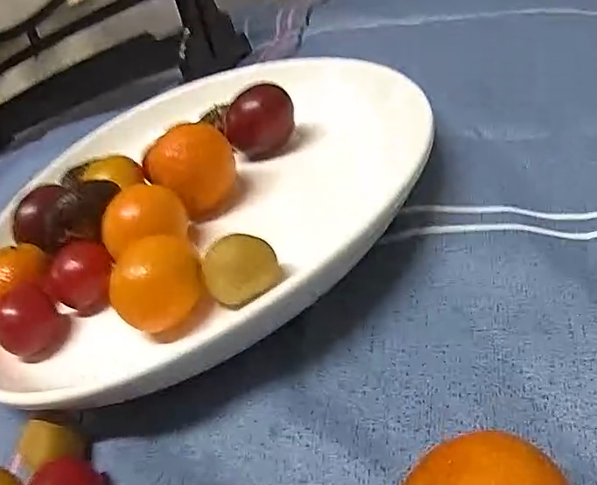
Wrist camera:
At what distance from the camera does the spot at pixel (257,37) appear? 0.525 metres
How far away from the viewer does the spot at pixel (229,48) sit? 0.480 metres
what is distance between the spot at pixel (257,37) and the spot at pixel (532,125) 0.347 metres
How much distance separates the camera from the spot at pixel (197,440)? 0.168 metres
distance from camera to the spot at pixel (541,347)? 0.151 metres
